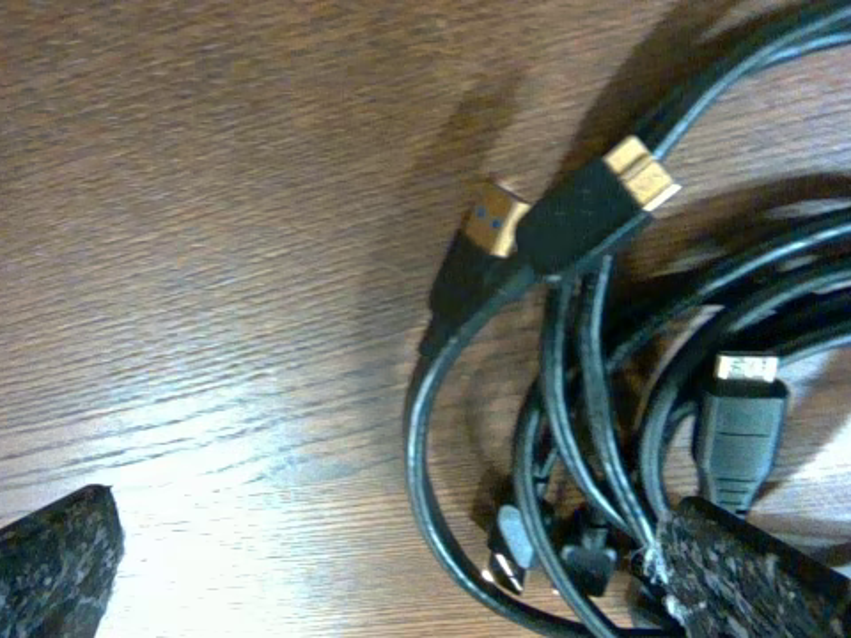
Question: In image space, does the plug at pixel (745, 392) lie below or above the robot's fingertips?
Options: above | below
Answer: above

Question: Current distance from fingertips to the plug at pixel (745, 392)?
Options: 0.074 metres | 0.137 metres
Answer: 0.074 metres

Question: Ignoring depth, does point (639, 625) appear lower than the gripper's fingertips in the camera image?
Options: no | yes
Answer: yes

